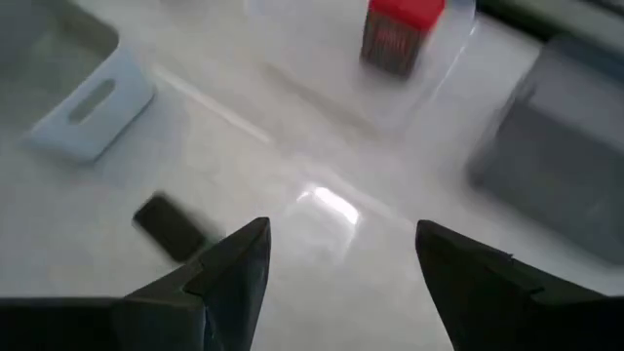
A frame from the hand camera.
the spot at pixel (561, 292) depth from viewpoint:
2 in
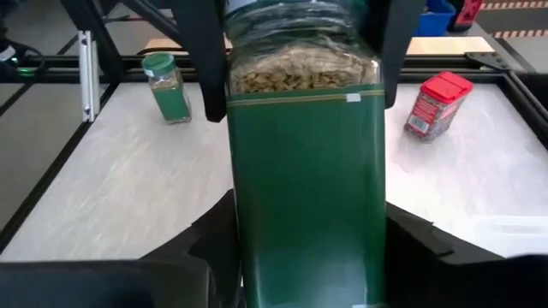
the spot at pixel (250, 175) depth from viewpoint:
3 in
